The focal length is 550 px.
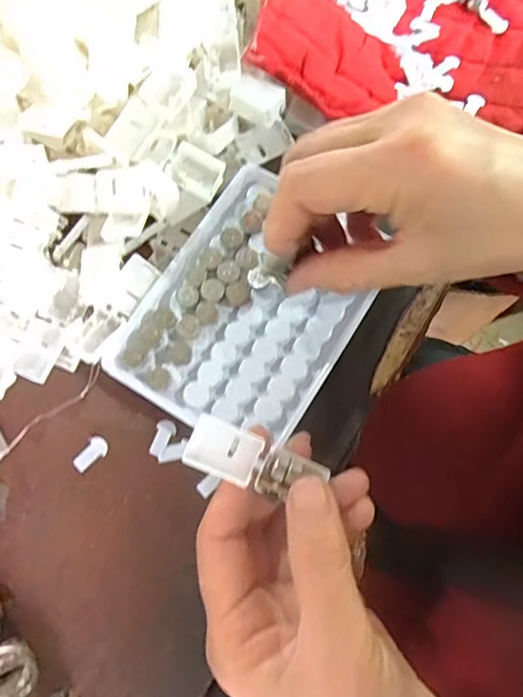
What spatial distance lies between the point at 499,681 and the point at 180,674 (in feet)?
0.551

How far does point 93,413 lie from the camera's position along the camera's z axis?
268mm

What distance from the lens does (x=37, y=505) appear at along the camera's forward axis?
0.259 metres

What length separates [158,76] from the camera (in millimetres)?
276

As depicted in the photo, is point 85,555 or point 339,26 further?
point 339,26

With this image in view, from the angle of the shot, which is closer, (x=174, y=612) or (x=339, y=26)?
(x=174, y=612)

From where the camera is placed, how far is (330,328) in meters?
0.265

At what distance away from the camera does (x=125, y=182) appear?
0.259 metres

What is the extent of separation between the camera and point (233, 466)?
8.29 inches

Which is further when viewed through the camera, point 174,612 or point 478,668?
point 478,668

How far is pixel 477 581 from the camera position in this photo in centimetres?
32.0

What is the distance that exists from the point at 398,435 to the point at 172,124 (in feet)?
0.838

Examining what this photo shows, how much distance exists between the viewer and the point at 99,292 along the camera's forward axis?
264 millimetres

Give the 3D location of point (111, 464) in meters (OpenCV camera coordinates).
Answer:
(-0.072, 0.055, 0.262)

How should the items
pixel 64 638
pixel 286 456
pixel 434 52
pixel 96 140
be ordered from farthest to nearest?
pixel 434 52 → pixel 96 140 → pixel 64 638 → pixel 286 456

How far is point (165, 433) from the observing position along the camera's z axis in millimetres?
265

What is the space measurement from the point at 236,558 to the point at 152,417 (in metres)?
0.087

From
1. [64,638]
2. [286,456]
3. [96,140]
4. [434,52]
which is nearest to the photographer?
[286,456]

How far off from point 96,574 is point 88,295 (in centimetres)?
12.9

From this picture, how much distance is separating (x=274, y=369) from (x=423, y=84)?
0.186 meters

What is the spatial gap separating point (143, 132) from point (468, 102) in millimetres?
182

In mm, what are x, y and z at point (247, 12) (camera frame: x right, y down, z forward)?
(-9, -201, 326)

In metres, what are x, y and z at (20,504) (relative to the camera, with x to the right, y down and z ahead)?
(-0.114, 0.074, 0.259)
